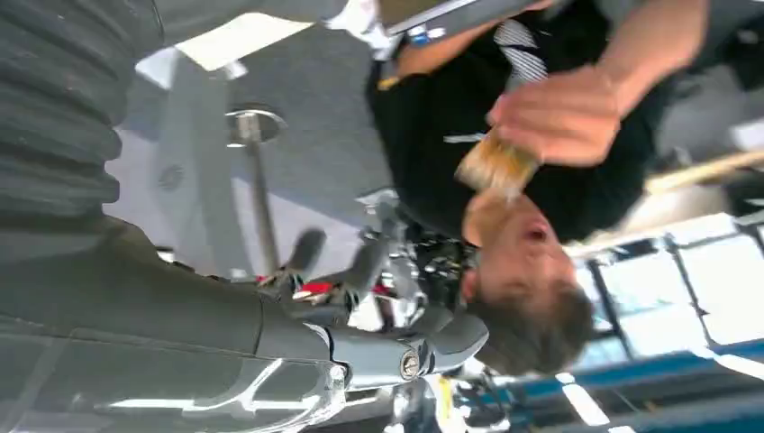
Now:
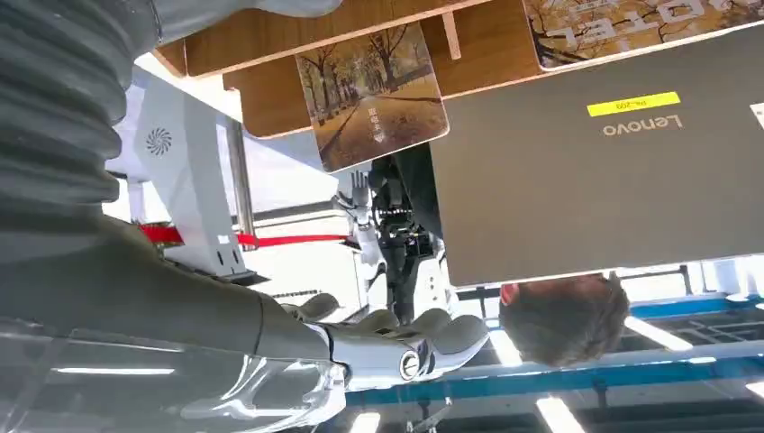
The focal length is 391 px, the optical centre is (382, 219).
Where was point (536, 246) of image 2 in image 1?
out of view
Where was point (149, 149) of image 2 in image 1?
[161, 187]
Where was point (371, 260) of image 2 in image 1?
[407, 294]
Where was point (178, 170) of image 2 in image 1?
[189, 204]
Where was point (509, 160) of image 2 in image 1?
out of view
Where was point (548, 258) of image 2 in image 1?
out of view
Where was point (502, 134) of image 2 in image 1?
out of view
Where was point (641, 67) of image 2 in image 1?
out of view
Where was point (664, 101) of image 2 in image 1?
out of view
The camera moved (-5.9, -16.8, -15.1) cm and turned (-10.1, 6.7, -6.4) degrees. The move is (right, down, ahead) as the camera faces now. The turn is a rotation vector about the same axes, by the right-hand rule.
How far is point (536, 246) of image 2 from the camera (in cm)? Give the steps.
Same point in image 1: out of view, so can't triangulate
Estimated depth ~ 30.1 cm
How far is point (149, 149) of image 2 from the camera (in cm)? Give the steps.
Same point in image 1: (161, 187)
Lens distortion: small
With the camera's turn undone = (161, 187) rotated by (10.1, -6.7, 6.4) degrees = (96, 80)
Disparity in y = 80 - 149 = -69 px
Pixels from centre = 80 - 219 = -139 px
Depth = (focal length * move down - pixels from centre * move ahead) / disparity = (391 * (-16.8) - (-139) * (-15.1)) / (-69) = (-6568.8 - 2098.9) / (-69) = -8667.7 / (-69) = 125.6 cm
